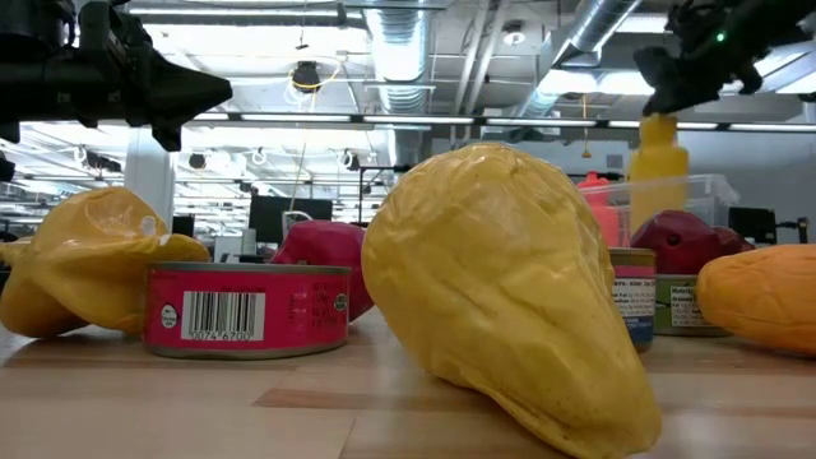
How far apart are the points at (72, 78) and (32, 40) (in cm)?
5.8
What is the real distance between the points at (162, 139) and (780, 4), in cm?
66.5
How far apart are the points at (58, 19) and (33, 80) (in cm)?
7.9
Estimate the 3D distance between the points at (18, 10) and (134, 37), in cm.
8.9
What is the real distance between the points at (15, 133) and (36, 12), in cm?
11.6
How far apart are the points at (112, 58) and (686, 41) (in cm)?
60.8
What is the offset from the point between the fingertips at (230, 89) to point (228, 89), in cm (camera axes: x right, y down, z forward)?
0.2, 0.3, -0.9
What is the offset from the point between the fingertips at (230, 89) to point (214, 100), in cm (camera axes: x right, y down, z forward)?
-1.6, 1.1, -0.1
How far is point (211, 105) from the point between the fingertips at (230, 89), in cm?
2.6
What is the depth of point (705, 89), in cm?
53.7
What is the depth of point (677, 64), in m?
0.49
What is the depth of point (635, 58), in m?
0.50
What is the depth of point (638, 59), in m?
0.50
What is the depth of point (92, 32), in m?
0.33
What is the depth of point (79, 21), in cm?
33.7
